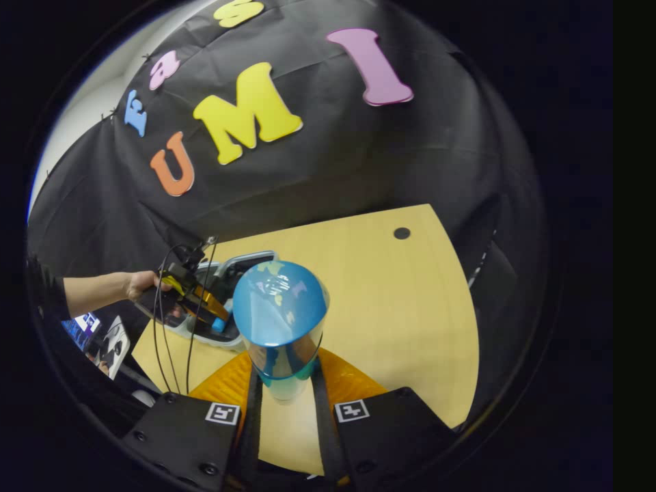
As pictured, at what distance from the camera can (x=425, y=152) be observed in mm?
533

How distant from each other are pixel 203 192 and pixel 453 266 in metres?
0.904

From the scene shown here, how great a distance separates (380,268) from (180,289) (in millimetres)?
442

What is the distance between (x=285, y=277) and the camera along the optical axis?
0.080m

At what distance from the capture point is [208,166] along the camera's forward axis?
26.96 inches

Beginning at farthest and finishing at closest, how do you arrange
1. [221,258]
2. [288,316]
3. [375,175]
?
[221,258], [375,175], [288,316]

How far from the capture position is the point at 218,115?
1.782ft

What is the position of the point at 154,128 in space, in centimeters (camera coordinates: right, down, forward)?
(-70.0, -59.5, 56.0)

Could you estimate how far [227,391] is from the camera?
0.075 m

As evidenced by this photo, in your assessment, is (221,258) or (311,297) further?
(221,258)

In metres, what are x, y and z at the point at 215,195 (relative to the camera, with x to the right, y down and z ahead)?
(-0.439, -0.236, 0.757)

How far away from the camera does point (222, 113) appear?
21.12 inches

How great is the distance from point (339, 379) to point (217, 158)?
827 mm

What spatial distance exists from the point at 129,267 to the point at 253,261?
0.738 m

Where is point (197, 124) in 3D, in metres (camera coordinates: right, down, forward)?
(-0.446, -0.522, 0.567)

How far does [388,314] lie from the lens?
394mm

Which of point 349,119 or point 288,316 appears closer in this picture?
point 288,316

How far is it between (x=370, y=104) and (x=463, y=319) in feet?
2.009

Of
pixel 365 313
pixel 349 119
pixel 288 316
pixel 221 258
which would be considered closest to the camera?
pixel 288 316

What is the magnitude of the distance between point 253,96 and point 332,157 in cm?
34.3

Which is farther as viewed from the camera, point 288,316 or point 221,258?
point 221,258

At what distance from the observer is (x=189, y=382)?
1.148 feet

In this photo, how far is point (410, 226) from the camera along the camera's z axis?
1.929 feet
